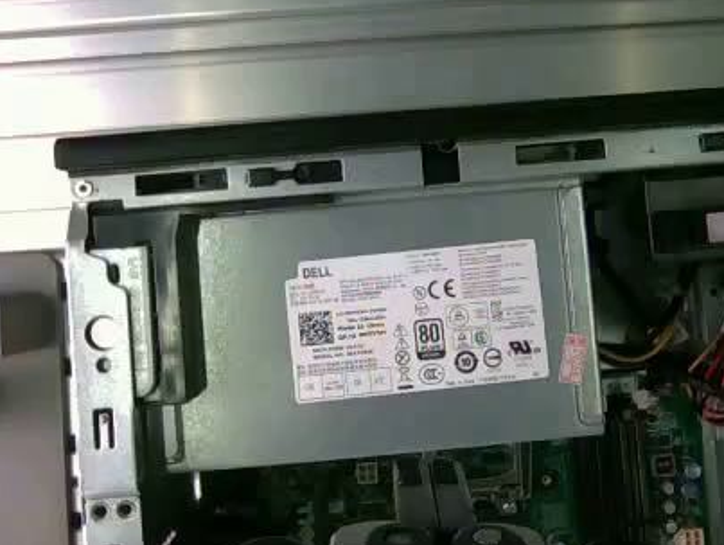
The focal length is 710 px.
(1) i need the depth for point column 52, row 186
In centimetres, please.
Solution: 37.8 centimetres.
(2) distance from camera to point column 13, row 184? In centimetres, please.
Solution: 37.8 centimetres.
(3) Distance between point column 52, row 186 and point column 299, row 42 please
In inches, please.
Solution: 6.0 inches.
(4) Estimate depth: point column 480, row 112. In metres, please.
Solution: 0.206 metres.
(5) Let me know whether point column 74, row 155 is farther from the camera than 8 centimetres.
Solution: Yes.
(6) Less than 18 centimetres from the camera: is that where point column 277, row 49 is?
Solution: No.
